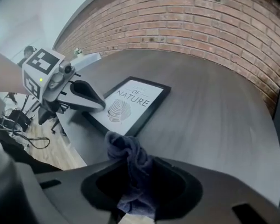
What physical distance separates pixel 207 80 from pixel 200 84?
6.6 centimetres

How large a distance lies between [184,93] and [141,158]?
212 millimetres

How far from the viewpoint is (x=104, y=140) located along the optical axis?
0.497 ft

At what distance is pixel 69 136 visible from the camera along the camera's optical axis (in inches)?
6.44

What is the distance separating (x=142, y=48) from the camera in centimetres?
67.8

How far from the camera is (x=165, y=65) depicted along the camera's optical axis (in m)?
0.366

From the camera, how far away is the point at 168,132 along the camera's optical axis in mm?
151

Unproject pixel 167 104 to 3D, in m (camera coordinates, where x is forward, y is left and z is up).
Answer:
(0.196, -0.068, 0.017)

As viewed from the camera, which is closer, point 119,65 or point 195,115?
point 195,115

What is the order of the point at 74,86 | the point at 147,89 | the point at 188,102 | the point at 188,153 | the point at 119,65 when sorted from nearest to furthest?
the point at 188,153 → the point at 74,86 → the point at 188,102 → the point at 147,89 → the point at 119,65

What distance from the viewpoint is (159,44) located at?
22.78 inches

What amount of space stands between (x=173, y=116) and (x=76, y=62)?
1359 mm

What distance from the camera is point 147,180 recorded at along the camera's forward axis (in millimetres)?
76

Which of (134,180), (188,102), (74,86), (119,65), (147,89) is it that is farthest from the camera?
(119,65)

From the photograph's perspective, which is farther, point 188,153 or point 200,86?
point 200,86

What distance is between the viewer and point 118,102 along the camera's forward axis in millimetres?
212

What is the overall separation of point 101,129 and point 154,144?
11.5cm

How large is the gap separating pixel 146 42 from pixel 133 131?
81.4 centimetres

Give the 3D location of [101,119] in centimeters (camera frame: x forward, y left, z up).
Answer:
(18.3, 8.9, -1.7)

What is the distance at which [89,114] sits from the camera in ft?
0.648

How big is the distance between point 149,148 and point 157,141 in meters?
0.020

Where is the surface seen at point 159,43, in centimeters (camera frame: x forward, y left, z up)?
(57.1, -15.8, 57.3)

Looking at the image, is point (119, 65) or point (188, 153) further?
point (119, 65)
